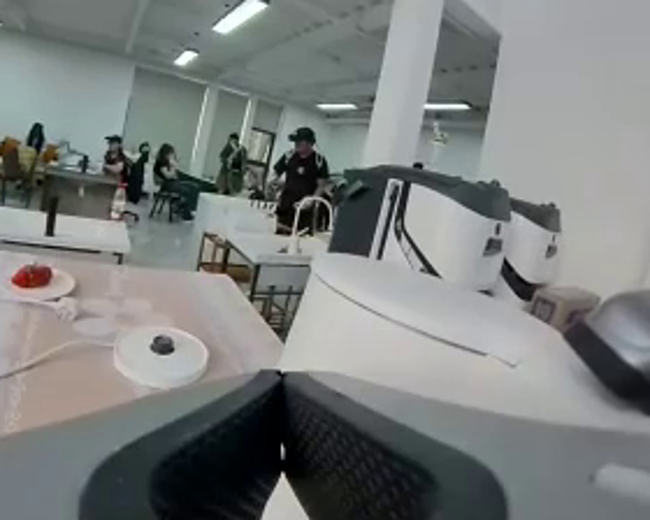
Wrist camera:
[INFO] 3D dist the spot at pixel (x=326, y=128) to the spot at pixel (x=555, y=140): 3.94 m
[INFO] camera-to-spot at pixel (x=112, y=277) distance: 0.72 m
[INFO] farther one between the spot at pixel (x=29, y=354) and the spot at pixel (x=555, y=140): The spot at pixel (x=555, y=140)
[INFO] depth at the spot at pixel (x=574, y=254): 2.05 m
[INFO] the spot at pixel (x=326, y=128) z-depth: 5.46 m
[INFO] camera range to the spot at pixel (x=521, y=240): 1.75 m
